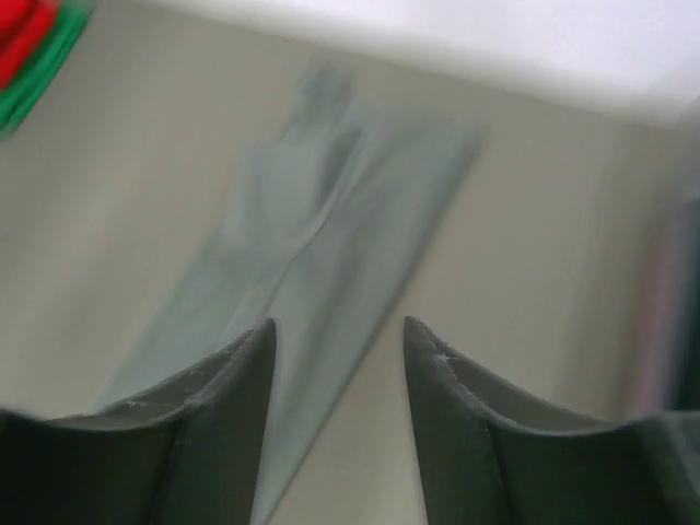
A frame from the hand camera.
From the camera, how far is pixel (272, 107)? Somewhere near 44.5 centimeters.
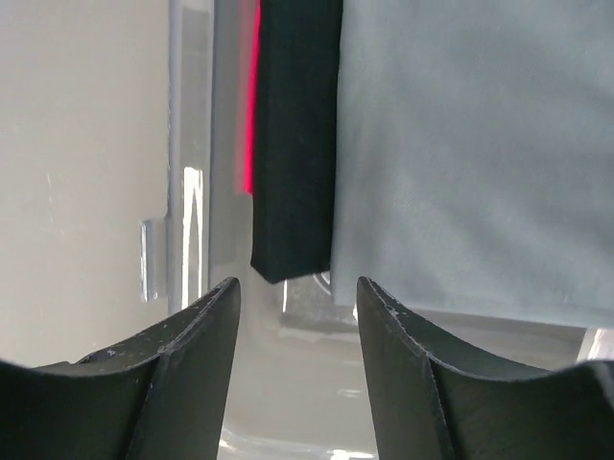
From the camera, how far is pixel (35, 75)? Somewhere near 22.6 centimeters.
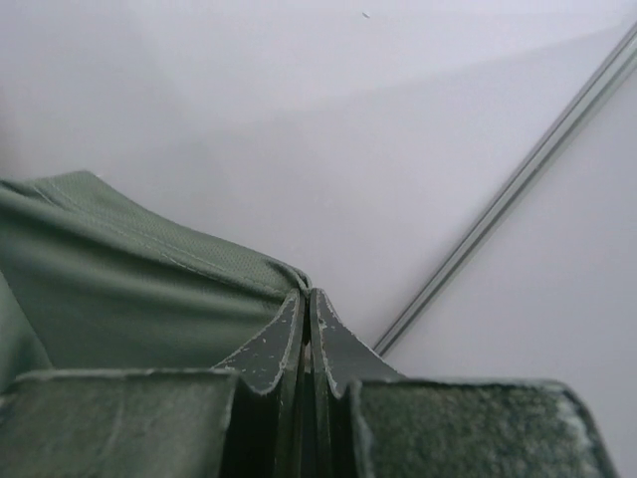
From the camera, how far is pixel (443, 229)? Somewhere near 78.8 centimeters.
